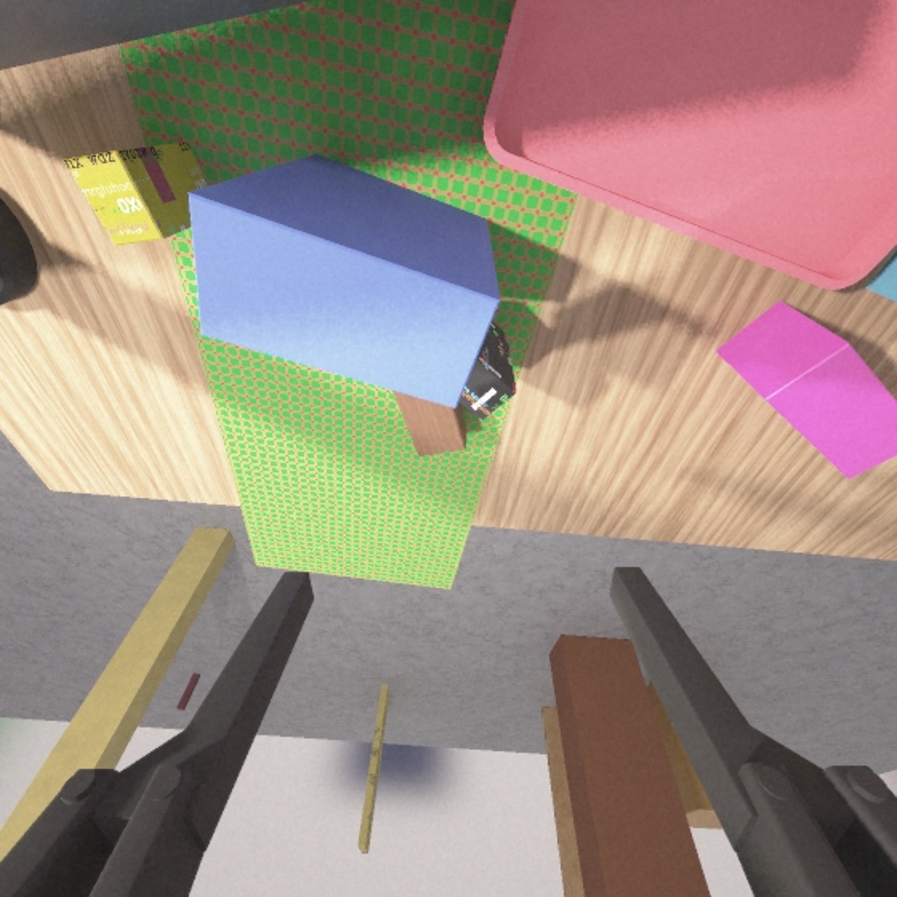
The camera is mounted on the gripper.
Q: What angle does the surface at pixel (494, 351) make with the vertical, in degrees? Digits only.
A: 0
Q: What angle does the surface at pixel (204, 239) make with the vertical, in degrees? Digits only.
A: 90
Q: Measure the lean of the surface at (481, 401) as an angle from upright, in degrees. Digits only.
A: 90
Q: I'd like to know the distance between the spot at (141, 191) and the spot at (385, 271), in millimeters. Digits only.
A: 140
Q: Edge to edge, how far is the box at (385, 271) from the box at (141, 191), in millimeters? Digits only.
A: 50
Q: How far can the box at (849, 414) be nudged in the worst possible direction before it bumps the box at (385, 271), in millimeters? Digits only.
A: 177
